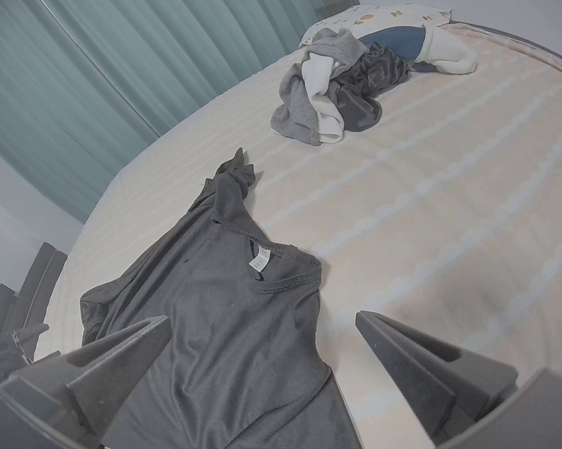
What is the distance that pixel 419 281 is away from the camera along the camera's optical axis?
164mm

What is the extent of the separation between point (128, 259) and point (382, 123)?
0.592 meters

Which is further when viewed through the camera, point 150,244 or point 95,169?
point 95,169

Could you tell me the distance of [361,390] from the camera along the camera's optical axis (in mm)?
134

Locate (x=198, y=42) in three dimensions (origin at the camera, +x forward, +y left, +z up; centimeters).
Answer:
(100.3, 52.9, 124.4)

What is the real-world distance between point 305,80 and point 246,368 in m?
0.431

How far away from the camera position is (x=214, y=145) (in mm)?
545

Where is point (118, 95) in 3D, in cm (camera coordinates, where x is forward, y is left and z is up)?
(107.0, 121.2, 98.7)

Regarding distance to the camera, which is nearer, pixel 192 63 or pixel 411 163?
pixel 411 163

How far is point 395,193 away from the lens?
0.223 metres

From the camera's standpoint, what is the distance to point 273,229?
0.888ft

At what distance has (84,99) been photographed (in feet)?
3.184

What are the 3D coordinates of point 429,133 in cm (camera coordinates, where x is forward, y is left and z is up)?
(24.7, -21.9, 12.8)

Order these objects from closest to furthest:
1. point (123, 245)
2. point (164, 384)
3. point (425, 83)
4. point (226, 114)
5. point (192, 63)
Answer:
point (164, 384) → point (425, 83) → point (123, 245) → point (226, 114) → point (192, 63)

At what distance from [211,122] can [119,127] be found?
1.232 metres

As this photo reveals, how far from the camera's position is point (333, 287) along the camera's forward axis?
19.7 cm

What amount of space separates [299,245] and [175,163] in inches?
23.12

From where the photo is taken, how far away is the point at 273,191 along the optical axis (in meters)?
0.314

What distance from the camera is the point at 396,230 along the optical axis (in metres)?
0.200

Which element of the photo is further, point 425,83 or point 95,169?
point 95,169

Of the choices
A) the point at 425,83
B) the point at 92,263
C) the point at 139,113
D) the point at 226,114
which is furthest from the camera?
the point at 139,113

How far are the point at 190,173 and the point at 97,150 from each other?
5.554 feet

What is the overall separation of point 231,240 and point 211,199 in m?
0.109
